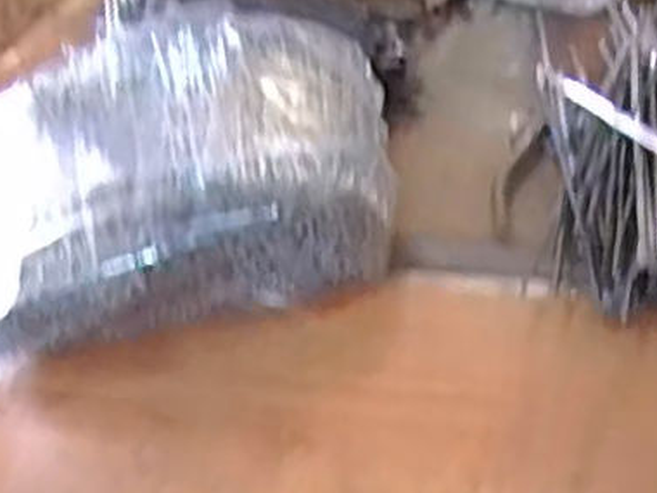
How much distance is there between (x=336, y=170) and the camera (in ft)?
1.671

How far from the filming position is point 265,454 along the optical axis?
45.3 centimetres

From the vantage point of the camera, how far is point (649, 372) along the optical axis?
1.465 ft

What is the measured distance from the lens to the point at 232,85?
57.7 centimetres

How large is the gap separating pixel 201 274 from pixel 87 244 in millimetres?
55

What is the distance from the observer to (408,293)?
1.730ft

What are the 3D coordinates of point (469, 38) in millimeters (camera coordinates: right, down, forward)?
(104, -147, 735)

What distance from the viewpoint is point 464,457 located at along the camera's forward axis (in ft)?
1.399

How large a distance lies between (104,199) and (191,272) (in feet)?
0.198

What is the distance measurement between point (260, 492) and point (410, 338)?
0.371 ft

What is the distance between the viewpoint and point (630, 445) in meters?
0.411

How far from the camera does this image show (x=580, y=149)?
0.538 m

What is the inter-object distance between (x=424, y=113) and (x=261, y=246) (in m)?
0.178

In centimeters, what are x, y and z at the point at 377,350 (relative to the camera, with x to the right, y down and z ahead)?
(2.6, 5.3, 49.9)

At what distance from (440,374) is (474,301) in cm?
5.2

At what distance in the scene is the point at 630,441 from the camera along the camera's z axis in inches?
16.25

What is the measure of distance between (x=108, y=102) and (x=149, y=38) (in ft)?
0.215

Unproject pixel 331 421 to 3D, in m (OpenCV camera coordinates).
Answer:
(0.002, 0.082, 0.463)
